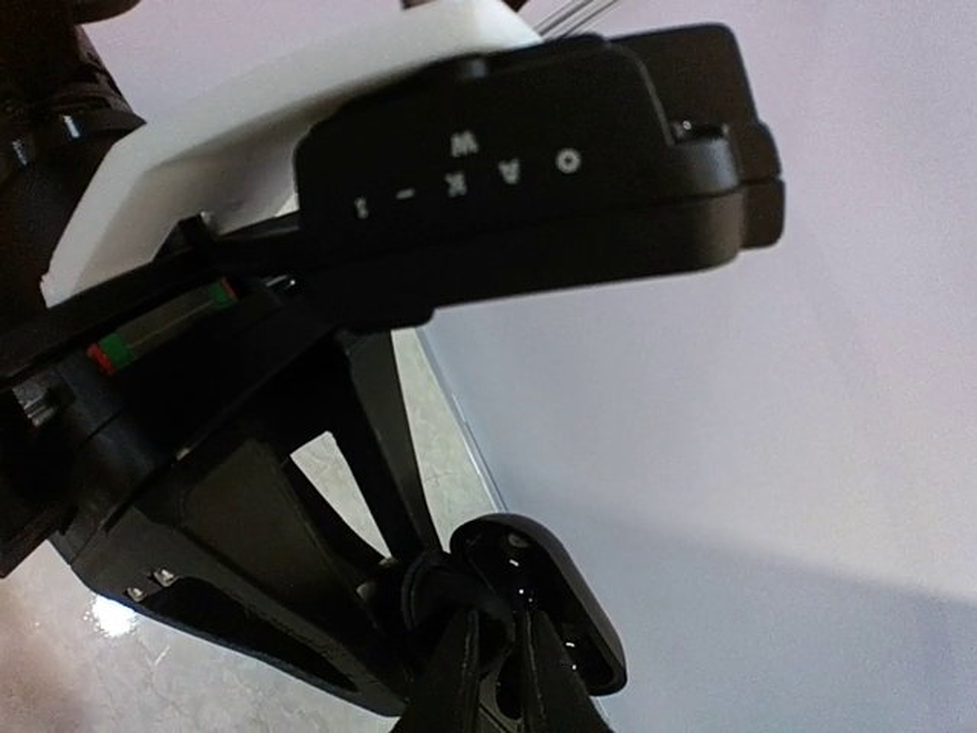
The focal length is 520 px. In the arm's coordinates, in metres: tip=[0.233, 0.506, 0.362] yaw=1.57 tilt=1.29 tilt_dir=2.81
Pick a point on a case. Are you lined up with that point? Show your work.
Case: pixel (564, 603)
Where the gripper would land, going straight down: (129, 657)
Error right in the picture ≈ 0.016 m
Error up in the picture ≈ 0.008 m
Picture right, in the arm's axes = (cos(yaw), sin(yaw)) = (cos(1.57), sin(1.57)) = (0.001, 1.000)
Picture up, in the arm's axes = (-sin(yaw), cos(yaw)) = (-1.000, 0.001)
Move = error right × picture right + error up × picture up = 0.016 × (0.001, 1.000) + 0.008 × (-1.000, 0.001) = (-0.008, 0.016) m
Goal = tip + move = (0.233, 0.506) + (-0.008, 0.016) = (0.225, 0.522) m
Distance to move = √((-0.008)² + 0.016²) = 0.018 m
Lined up (within 0.02 m)? 0.018 < 0.02, so yes
